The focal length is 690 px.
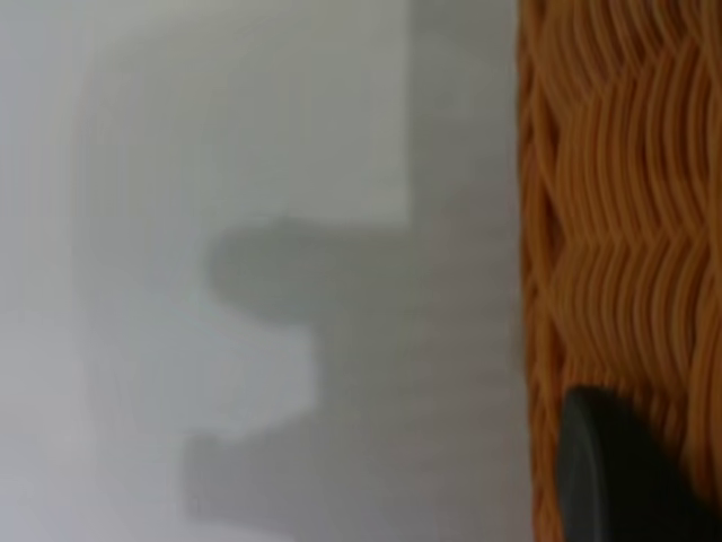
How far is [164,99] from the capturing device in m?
0.26

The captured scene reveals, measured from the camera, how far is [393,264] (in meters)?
0.26

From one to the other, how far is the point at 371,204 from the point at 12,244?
130 millimetres

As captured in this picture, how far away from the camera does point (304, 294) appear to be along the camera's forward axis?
0.831ft

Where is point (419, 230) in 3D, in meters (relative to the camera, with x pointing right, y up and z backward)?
(0.019, 0.018, -0.256)

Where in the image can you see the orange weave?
(621, 226)

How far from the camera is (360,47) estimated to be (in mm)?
261

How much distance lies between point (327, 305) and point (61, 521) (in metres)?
0.12

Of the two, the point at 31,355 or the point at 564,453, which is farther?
the point at 31,355

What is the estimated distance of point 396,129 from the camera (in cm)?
26.0

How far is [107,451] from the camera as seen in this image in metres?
0.25

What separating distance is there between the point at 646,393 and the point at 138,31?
8.78 inches

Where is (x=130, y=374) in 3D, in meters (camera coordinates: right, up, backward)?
(-0.085, -0.034, -0.249)

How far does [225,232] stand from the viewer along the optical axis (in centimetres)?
25.4

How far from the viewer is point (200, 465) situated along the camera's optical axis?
24.8 centimetres

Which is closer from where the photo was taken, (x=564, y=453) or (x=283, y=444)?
(x=564, y=453)

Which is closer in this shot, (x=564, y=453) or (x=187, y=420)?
(x=564, y=453)

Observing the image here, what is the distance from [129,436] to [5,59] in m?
0.14
